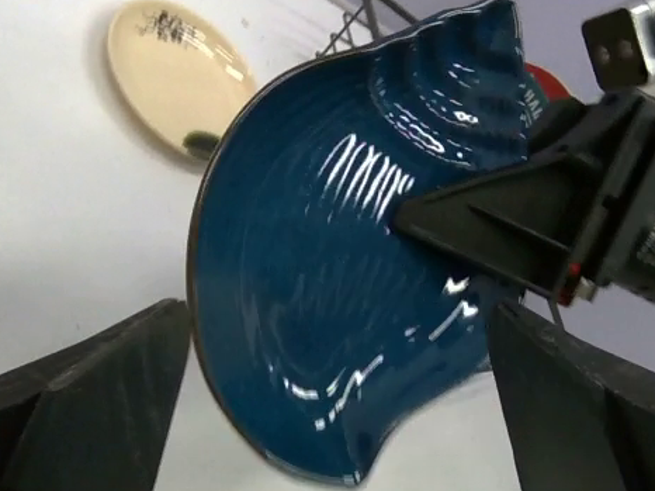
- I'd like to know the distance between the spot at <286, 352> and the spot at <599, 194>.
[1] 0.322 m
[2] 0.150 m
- [2]
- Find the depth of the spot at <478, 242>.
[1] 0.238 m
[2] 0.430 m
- [1]
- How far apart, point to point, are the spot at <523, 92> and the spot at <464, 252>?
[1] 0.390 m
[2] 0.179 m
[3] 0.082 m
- [3]
